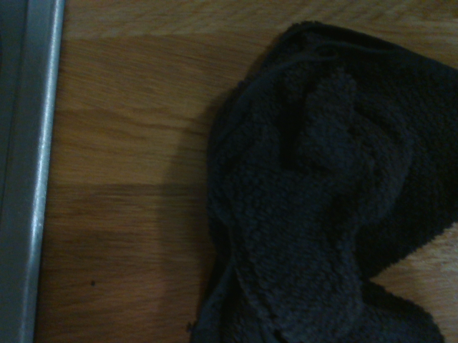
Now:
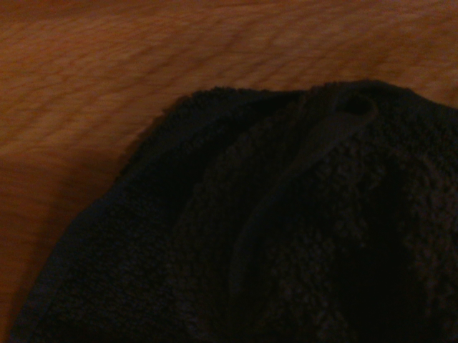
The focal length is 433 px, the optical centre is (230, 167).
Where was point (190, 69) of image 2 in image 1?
out of view
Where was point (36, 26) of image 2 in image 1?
out of view
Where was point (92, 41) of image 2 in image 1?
out of view
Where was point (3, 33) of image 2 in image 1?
out of view
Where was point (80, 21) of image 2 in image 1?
out of view
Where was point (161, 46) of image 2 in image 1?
out of view
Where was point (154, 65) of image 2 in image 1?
out of view
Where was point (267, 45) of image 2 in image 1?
out of view
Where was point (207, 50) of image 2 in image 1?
out of view
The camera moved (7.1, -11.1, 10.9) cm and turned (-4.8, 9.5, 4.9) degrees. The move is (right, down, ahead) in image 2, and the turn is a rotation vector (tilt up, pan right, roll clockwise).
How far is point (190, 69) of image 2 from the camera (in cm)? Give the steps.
Same point in image 1: out of view, so can't triangulate
Depth ≈ 17.9 cm
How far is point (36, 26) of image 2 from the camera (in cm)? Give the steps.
Same point in image 1: out of view, so can't triangulate
Depth ≈ 18.0 cm
